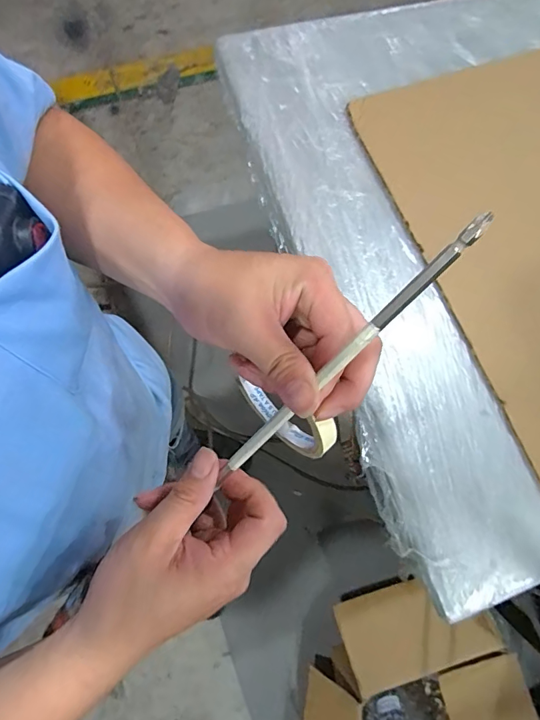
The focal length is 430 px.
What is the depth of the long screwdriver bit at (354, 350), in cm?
22.1
